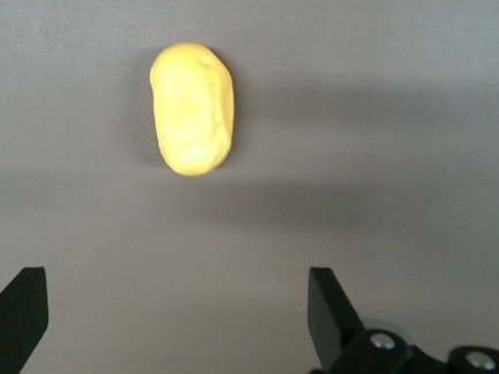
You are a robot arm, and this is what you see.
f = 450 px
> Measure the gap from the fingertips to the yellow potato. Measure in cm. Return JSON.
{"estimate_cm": 15.8}
